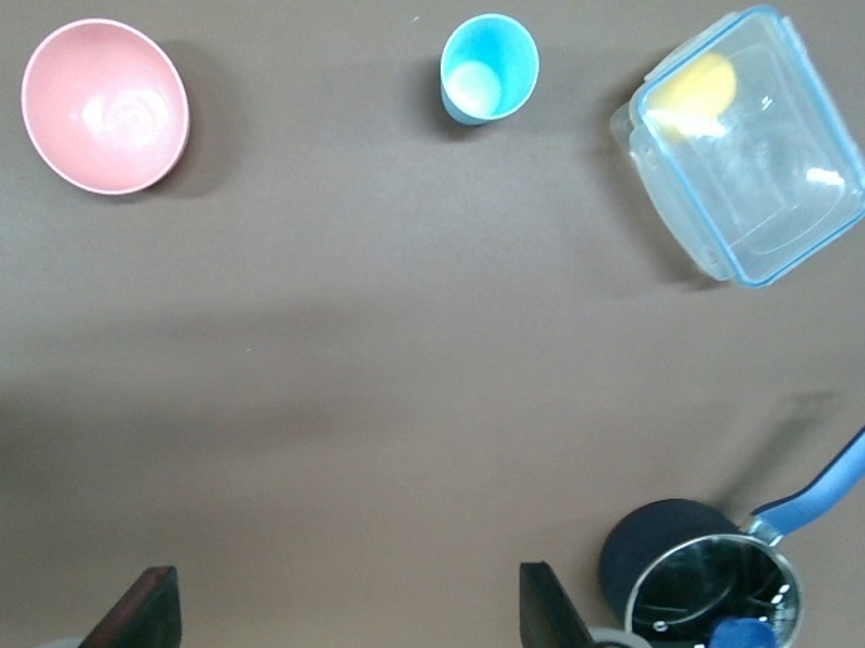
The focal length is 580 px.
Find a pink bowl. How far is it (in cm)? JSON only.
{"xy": [105, 105], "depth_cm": 50.4}
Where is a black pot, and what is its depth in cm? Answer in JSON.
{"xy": [701, 590], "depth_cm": 59.3}
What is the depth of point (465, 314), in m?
0.566
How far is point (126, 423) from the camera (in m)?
0.580
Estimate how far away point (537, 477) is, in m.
0.603
